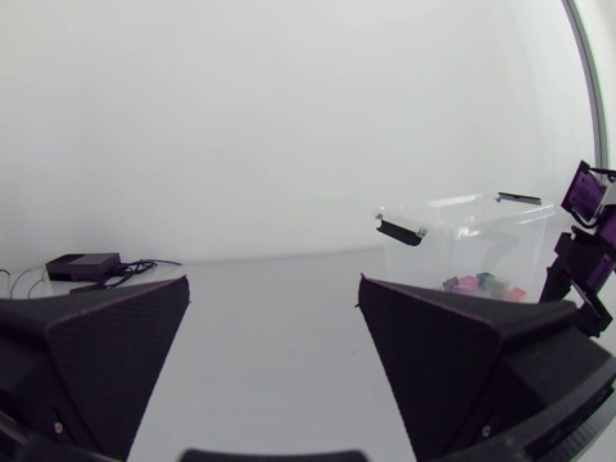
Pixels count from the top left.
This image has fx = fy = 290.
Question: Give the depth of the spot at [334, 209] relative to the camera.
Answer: It's roughly 79.5 cm from the lens.

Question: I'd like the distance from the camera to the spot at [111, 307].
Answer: It's 5.7 cm away.

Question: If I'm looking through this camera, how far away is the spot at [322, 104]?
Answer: Maybe 72.5 cm.

